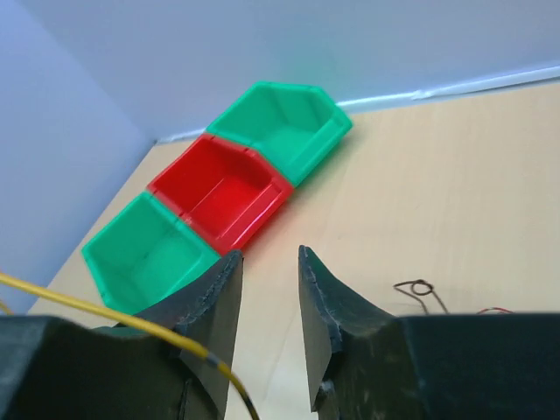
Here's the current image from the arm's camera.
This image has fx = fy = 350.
[request] Verify: pixel <295, 178> has smaller depth from the camera than pixel <481, 171>. Return a boolean.
[reply] false
[request] What's the range from the camera to pixel <211, 212> (m)? Leave out the unit.
[reply] 0.513
[request] Tell me how far into the scene pixel <514, 248> sits, measured from the camera. I need it in m. Leave out the unit.
[reply] 0.286
[request] How far from the camera would you say pixel <247, 350> is (m)? Leave out the unit.
[reply] 0.342
[request] Please tell me the depth of pixel <366, 173> as seen from the camera. I need it in m. Leave out the unit.
[reply] 0.422
[request] How far from the camera would you say pixel <357, 24> is (m)? Leave out the unit.
[reply] 0.446
